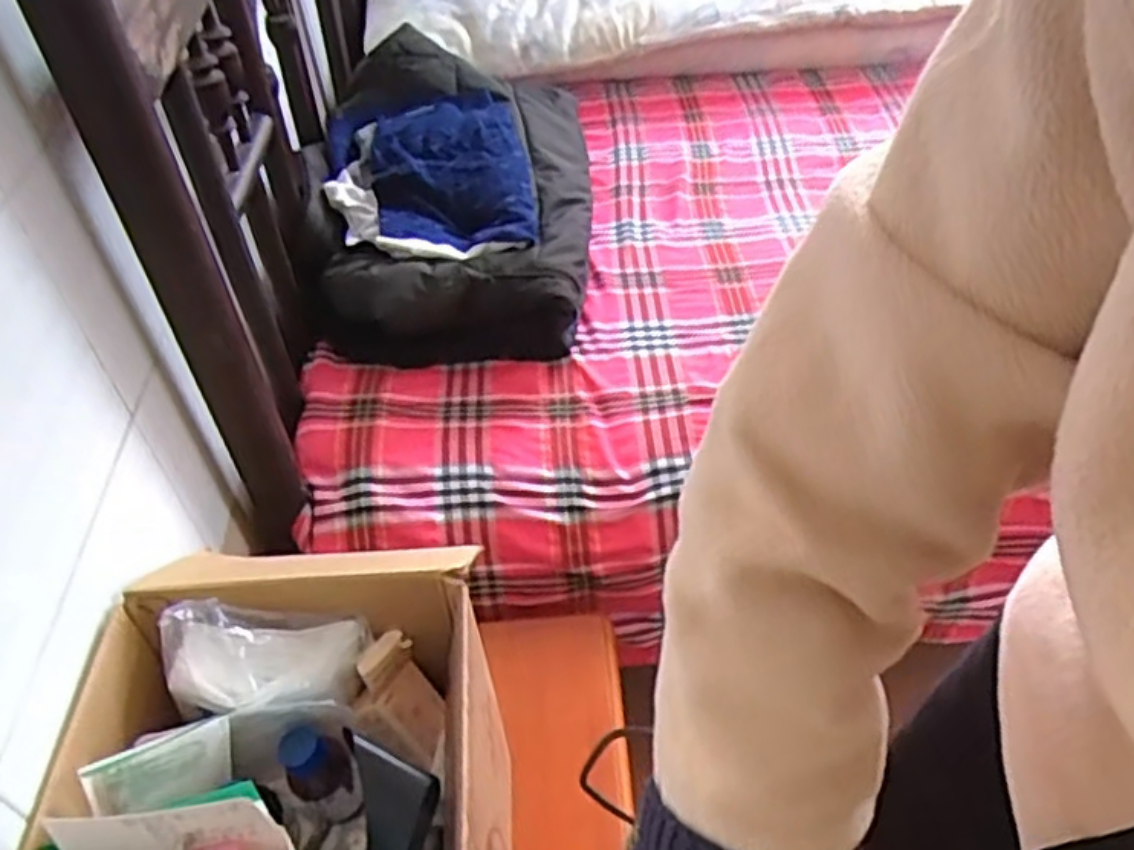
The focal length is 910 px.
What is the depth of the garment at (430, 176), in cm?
109.0
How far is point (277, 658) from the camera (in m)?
0.632
